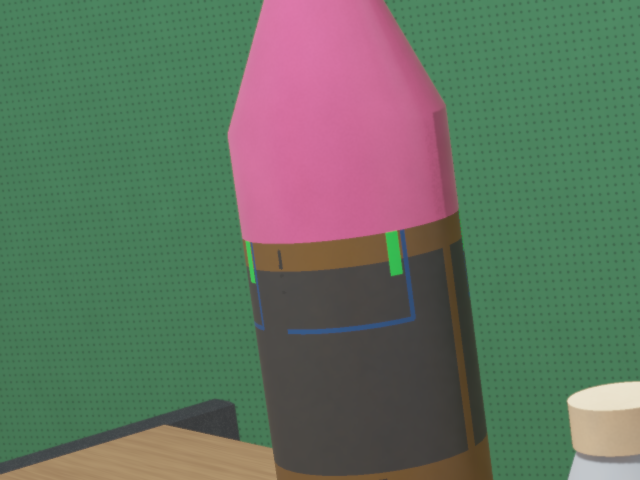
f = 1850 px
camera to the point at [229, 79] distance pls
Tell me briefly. Somewhere near 322 cm.
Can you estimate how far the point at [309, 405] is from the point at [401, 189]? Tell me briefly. About 8 cm, straight-line.
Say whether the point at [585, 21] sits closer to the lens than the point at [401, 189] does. No
